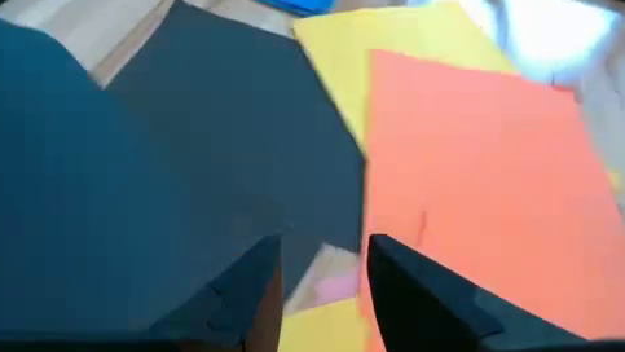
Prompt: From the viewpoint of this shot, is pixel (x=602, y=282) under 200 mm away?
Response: nope

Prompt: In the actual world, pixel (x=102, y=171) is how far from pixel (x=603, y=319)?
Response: 401 mm

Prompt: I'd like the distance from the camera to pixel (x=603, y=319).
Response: 331 mm

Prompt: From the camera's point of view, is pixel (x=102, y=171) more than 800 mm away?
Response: nope

